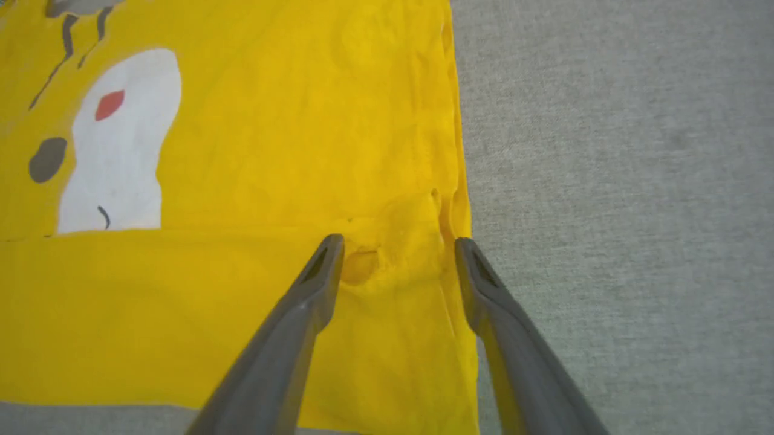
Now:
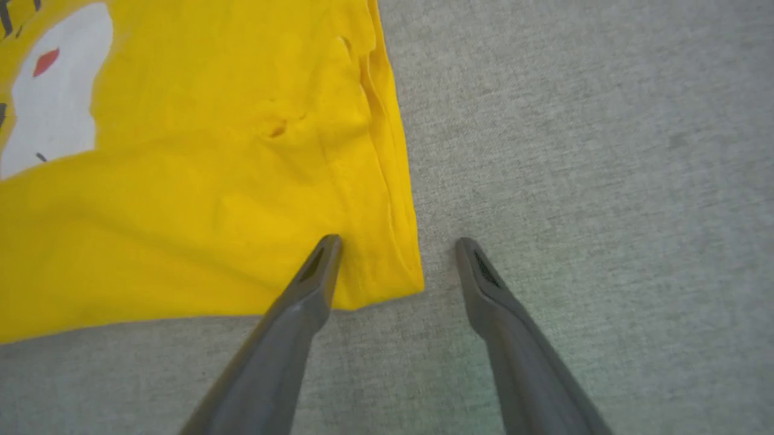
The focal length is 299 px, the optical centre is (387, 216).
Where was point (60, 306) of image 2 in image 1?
[120, 373]
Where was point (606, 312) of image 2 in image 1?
out of view
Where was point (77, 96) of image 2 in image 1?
[142, 154]
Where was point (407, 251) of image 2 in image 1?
[461, 393]
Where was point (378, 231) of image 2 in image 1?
[436, 368]
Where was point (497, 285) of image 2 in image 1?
on the gripper
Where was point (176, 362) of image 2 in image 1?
out of view
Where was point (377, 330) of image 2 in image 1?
out of view
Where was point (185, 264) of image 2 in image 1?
hidden
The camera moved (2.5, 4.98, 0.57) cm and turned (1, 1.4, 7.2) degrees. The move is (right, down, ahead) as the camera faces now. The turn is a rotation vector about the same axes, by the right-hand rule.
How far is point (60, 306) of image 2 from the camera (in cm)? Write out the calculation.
In image 1: (120, 373)
Lens distortion: too large to triangulate
Estimated depth ≈ 11.9 cm
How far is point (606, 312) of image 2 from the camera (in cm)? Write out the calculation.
In image 1: out of view, so can't triangulate
Estimated depth ≈ 8.8 cm
